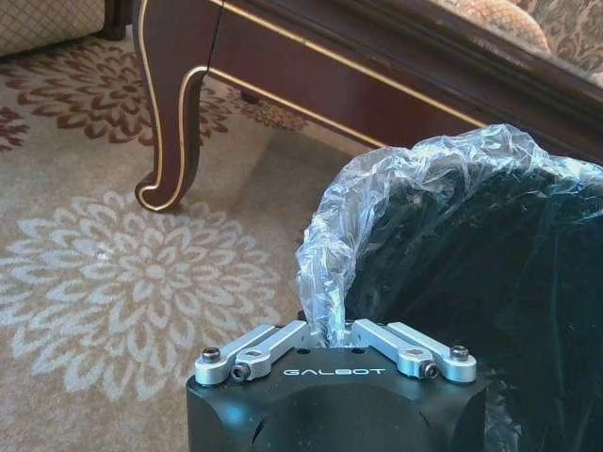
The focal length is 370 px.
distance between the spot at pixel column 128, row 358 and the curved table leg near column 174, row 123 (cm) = 37.8
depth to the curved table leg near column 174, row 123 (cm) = 62.7
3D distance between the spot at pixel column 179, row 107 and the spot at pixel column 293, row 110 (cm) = 19.2
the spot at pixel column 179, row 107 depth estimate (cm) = 61.0
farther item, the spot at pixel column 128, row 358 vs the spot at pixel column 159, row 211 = spot at pixel column 159, row 211
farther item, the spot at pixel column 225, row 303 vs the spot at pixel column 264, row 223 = spot at pixel column 264, row 223
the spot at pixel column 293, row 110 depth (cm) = 57.7
